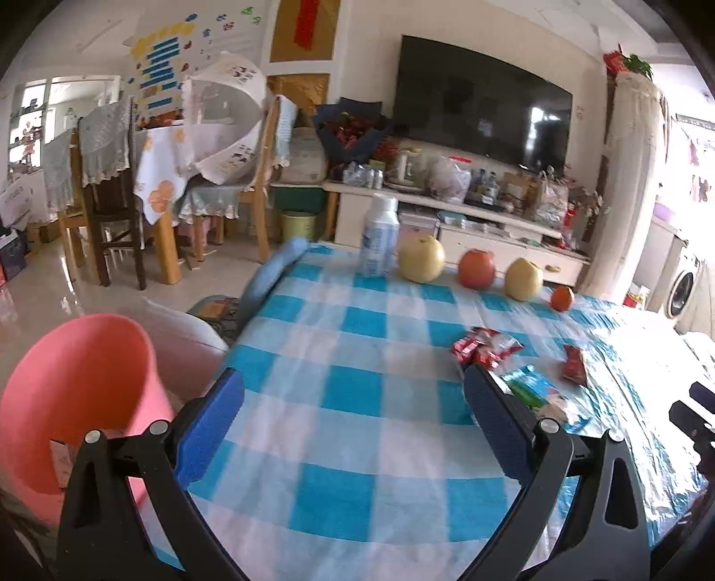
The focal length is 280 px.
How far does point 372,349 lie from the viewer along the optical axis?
1.006ft

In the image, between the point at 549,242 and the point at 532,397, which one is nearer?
the point at 532,397

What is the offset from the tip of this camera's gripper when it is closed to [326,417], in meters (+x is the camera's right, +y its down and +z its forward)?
(-0.023, 0.074, 0.090)

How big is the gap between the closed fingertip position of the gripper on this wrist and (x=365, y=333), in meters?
0.201

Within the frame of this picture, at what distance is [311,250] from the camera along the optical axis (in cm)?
53.8

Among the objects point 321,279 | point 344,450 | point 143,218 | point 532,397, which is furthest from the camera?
point 143,218

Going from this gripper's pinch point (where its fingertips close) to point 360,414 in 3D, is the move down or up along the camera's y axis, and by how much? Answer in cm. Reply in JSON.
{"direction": "down", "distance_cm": 7.4}

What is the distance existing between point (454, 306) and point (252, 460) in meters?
0.354

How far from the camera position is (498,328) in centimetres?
36.9

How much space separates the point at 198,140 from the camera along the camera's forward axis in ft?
3.113

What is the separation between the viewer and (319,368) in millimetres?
271

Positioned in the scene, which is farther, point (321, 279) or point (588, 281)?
point (588, 281)

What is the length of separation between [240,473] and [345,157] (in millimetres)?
1461

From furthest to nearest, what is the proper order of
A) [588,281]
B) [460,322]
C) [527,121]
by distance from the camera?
1. [588,281]
2. [527,121]
3. [460,322]

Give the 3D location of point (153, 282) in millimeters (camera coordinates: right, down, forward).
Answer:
(-1067, -53, 1183)

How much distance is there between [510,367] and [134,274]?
172.2 centimetres

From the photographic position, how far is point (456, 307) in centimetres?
40.9

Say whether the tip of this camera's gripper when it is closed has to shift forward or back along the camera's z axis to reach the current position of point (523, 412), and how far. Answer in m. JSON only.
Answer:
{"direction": "back", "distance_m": 0.061}

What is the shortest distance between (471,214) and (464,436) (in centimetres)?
140.1

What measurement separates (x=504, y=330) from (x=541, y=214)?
143.2 cm

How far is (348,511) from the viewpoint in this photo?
147 mm

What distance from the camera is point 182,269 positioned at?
133.1 centimetres

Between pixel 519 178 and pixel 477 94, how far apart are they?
600 millimetres

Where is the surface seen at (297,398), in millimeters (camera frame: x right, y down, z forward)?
(-51, 97, 233)

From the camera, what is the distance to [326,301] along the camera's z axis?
38.2 centimetres

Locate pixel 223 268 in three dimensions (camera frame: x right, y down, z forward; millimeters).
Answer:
(-716, -131, 1395)

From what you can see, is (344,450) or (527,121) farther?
(527,121)
